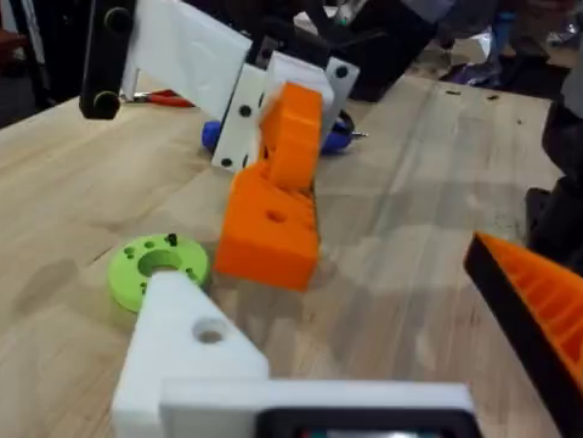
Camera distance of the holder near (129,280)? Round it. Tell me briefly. About 0.37 metres.
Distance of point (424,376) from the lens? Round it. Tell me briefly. Roughly 0.34 metres.
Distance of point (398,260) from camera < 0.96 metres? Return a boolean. true
